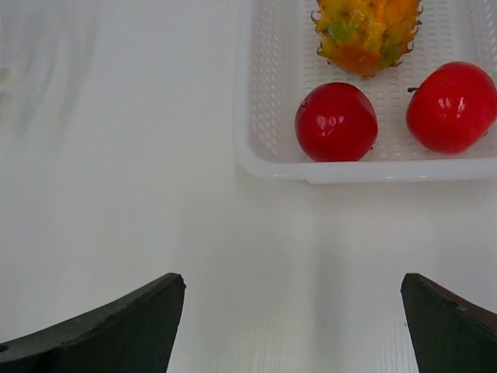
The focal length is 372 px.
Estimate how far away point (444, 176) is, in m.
0.27
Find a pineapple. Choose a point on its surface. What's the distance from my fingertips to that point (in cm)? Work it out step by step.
Where the fingertips would meet: at (291, 280), depth ≈ 14.9 cm
Pineapple: at (367, 29), depth ≈ 33.2 cm
Forward = object depth − fingertip depth = 33.2 − 14.9 = 18.3 cm
Right of the fingertips ≈ 6.4 cm
Down from the fingertips ≈ -20.2 cm
Straight-line distance = √(forward² + right² + down²) = √(18.3² + 6.4² + (-20.2)²) = 28.0 cm
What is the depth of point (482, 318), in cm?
9.8
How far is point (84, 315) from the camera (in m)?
0.10
